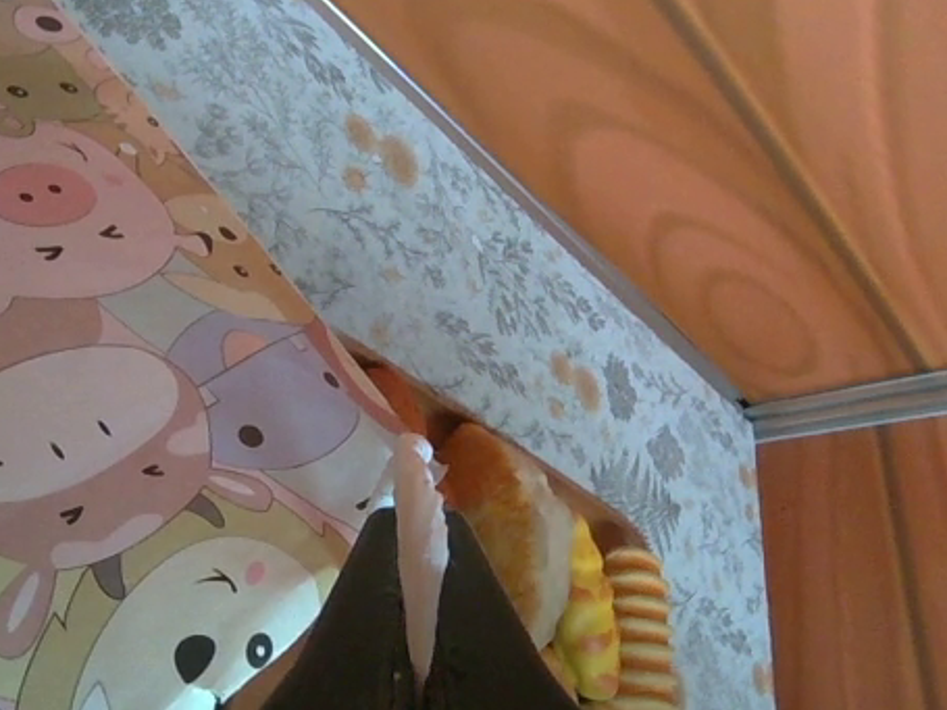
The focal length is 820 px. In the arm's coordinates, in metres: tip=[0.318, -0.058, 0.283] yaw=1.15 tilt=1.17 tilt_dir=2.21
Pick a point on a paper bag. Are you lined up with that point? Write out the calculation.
Paper bag: at (3, 394)
Going straight down, the gripper lands at: (23, 596)
Offset right in the image ≈ -0.007 m
Offset up in the image ≈ 0.042 m
Image right, in the arm's axes = (cos(yaw), sin(yaw)) = (cos(1.15), sin(1.15)) = (0.408, 0.913)
Image up, in the arm's axes = (-sin(yaw), cos(yaw)) = (-0.913, 0.408)
Move = offset right * image right + offset up * image up = -0.007 * (0.408, 0.913) + 0.042 * (-0.913, 0.408) = (-0.041, 0.011) m
Target = tip + move = (0.318, -0.058) + (-0.041, 0.011) = (0.277, -0.047) m
Length of the move = sqrt((-0.041)^2 + 0.011^2) = 0.042 m
Lined up (within 0.02 m)? 0.042 >= 0.02, so no
